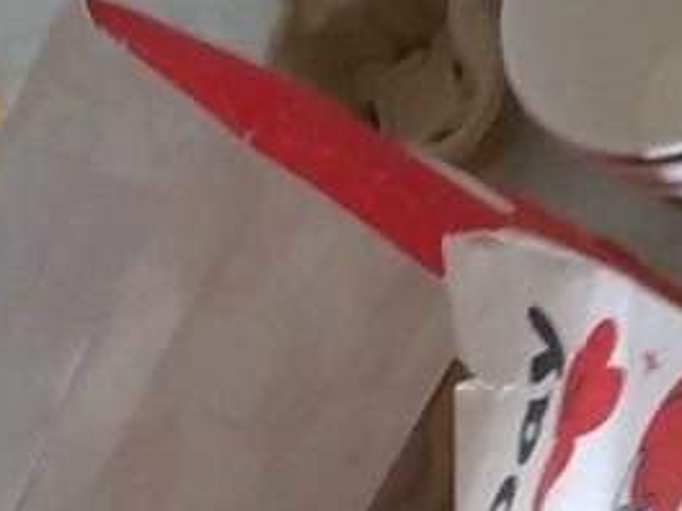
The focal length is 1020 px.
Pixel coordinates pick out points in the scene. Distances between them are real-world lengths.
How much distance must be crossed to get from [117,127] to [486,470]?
129 millimetres

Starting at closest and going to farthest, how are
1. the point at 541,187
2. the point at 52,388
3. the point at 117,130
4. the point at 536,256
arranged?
the point at 536,256, the point at 117,130, the point at 52,388, the point at 541,187

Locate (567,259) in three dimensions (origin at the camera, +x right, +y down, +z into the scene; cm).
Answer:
(3.8, 0.1, 16.9)

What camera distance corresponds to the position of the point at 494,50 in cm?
38.9

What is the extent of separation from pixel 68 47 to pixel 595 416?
0.436 feet

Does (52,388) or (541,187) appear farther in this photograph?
(541,187)

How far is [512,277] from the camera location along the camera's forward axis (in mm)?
154

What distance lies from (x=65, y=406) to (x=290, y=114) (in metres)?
0.116

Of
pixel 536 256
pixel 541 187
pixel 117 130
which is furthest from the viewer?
pixel 541 187

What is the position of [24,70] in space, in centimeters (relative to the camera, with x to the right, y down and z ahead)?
(-19.5, -11.3, 64.4)

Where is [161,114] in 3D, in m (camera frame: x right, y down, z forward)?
(-0.041, -0.032, 0.241)

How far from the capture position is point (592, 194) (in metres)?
0.419

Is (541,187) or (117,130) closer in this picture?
(117,130)

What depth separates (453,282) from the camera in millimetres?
148

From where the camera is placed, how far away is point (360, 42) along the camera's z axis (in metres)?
0.461

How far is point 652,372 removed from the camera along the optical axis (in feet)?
0.718

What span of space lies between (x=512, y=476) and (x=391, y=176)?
2.08 inches

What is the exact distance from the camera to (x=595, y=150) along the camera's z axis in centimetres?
26.8

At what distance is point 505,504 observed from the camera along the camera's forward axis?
0.159 m

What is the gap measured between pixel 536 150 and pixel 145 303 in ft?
0.738

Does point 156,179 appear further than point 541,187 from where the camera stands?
No

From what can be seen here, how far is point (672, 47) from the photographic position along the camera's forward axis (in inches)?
13.69

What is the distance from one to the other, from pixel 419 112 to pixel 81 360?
23.4 centimetres
